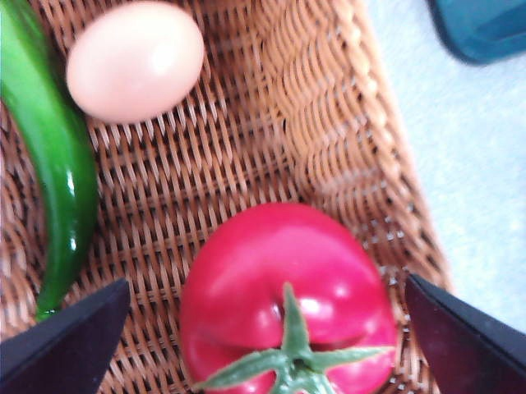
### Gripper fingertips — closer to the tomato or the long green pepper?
the tomato

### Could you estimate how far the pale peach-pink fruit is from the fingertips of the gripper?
10.7 cm

